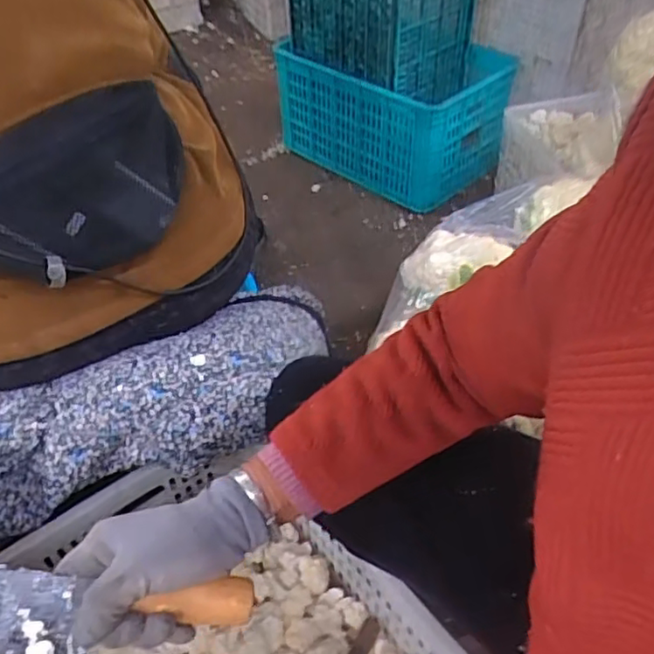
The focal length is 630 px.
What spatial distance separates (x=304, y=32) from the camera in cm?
149.6

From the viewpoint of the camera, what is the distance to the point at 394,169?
4.868 ft

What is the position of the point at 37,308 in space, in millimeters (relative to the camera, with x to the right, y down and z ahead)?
(-284, -18, 614)

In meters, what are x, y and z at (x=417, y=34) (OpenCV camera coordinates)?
(0.195, -0.629, 1.350)

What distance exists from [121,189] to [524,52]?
1.198 metres

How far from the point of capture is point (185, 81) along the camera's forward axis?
2.573ft

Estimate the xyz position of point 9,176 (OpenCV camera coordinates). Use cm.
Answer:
(-26.7, -12.7, 52.7)

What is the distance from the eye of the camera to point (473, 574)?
1.587ft

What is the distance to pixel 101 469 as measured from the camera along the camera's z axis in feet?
2.153

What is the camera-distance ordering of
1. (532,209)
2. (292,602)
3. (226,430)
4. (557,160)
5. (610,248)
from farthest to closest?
(557,160) → (532,209) → (292,602) → (226,430) → (610,248)

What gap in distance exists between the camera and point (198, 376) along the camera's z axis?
67.1 cm

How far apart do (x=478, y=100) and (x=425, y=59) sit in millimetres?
154

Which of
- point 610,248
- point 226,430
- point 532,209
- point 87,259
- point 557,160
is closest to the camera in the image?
point 610,248

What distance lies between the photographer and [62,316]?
633 mm

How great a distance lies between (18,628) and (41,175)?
356mm

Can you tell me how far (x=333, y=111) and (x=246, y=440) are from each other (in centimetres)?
113.9

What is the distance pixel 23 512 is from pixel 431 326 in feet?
1.578

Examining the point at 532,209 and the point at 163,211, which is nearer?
the point at 163,211

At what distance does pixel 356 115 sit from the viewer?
153.4 cm

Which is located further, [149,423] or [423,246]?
[423,246]

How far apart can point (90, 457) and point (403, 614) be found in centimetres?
35.7

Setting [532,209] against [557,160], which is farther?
[557,160]

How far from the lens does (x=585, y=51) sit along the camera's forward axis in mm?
1372
